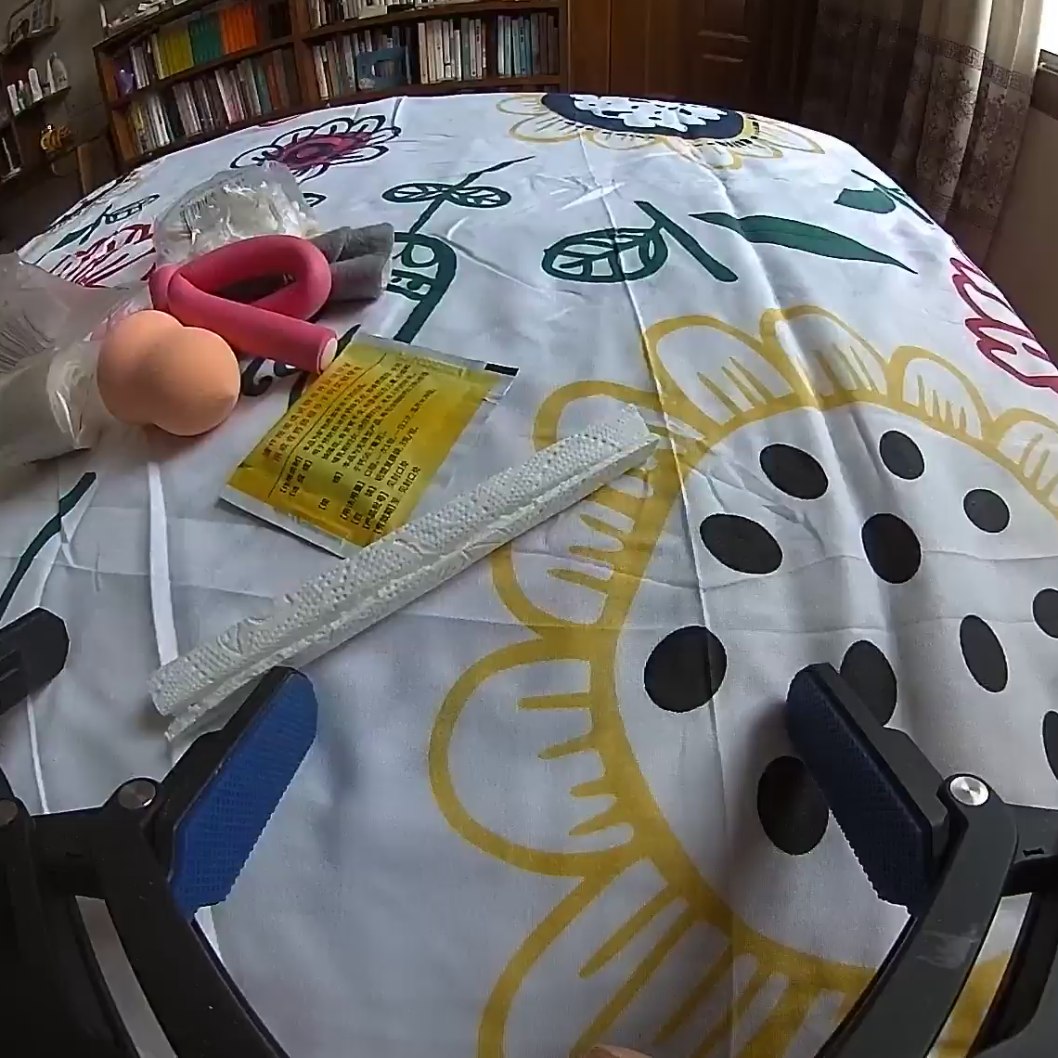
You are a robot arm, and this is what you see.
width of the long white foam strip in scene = 16 mm
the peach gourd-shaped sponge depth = 138 mm
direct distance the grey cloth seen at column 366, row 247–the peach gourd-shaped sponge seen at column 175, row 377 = 90 mm
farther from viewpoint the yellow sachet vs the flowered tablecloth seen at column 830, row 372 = The flowered tablecloth
